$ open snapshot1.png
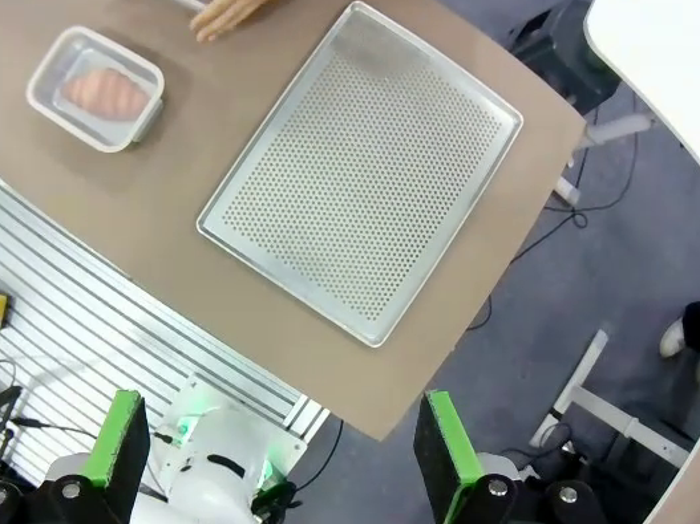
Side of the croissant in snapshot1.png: left.
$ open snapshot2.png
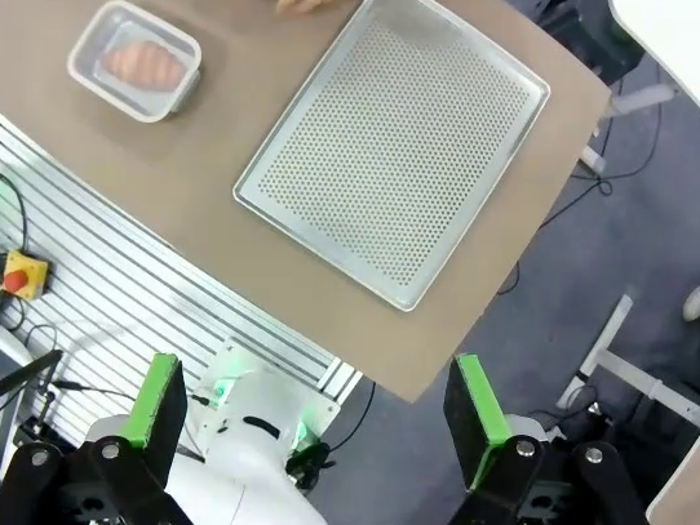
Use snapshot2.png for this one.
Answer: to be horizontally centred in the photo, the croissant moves right.
